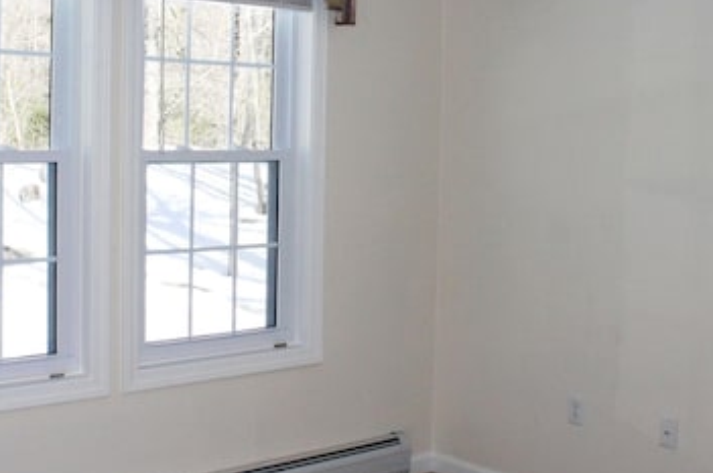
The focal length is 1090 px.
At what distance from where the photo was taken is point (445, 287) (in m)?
5.03

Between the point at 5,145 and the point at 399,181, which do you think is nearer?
the point at 5,145

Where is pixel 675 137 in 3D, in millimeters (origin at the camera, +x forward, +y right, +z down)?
(4213, 1182, -374)

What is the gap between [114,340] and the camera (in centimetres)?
397

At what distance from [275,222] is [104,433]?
1.14 meters

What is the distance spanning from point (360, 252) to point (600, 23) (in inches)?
53.3

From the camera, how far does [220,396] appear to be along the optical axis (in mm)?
4327

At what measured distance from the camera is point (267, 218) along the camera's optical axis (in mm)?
4549

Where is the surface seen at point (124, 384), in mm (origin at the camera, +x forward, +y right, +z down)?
(4011, -857, 550)

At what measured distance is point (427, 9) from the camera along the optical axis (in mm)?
4884

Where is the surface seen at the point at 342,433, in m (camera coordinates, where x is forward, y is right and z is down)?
(4.78, -0.07, 0.85)

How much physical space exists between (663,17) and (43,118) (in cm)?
234

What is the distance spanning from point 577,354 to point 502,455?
24.6 inches

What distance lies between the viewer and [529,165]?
4.69 meters

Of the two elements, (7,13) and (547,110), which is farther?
(547,110)

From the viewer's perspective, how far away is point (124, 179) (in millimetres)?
3943

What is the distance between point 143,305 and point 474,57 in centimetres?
186

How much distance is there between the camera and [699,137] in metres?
4.15

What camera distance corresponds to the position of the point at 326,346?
467 cm

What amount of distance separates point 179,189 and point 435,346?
1.52 meters
